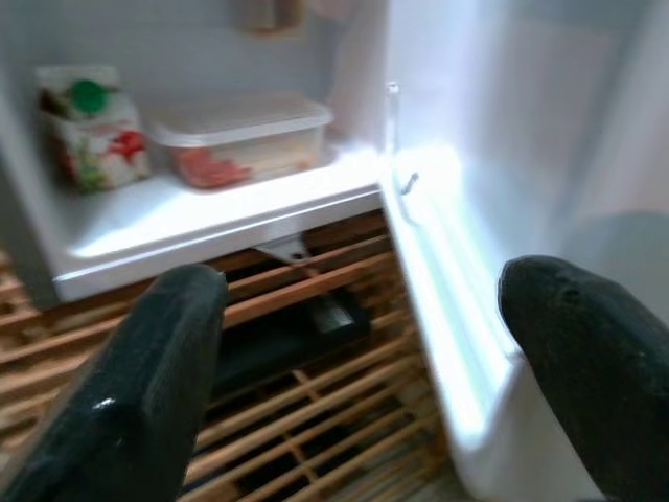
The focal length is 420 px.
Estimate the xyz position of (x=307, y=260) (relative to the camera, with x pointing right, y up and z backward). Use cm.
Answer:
(-2.5, -1.5, -40.3)

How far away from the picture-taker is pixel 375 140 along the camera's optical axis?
1.706ft

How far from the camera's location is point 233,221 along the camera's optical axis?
389 mm

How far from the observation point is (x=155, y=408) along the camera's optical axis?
0.194ft

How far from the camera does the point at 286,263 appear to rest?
1.304 ft

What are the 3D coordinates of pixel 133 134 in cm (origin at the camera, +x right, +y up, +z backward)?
(-19.7, 10.9, -41.4)

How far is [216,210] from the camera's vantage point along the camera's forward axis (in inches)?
15.71

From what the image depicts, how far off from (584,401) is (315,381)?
18.46 inches

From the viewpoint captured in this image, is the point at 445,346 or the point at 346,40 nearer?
the point at 445,346

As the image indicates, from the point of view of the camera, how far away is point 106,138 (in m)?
0.399

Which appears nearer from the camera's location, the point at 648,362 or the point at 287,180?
the point at 648,362

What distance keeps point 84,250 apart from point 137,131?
143 mm

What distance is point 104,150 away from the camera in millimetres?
401

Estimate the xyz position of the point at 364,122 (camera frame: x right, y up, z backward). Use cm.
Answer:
(3.8, 15.3, -52.7)

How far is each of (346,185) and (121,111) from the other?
233 mm

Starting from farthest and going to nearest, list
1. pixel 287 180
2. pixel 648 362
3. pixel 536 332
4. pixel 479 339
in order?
1. pixel 287 180
2. pixel 479 339
3. pixel 536 332
4. pixel 648 362

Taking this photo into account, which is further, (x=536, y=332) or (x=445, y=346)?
(x=445, y=346)

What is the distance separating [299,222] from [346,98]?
209 millimetres

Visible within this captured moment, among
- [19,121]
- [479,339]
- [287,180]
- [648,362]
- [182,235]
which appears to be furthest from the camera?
[287,180]

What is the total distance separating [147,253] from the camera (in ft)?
1.166

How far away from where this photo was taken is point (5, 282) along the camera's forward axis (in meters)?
0.344

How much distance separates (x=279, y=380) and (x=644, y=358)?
0.492m

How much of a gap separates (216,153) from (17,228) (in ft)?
0.584
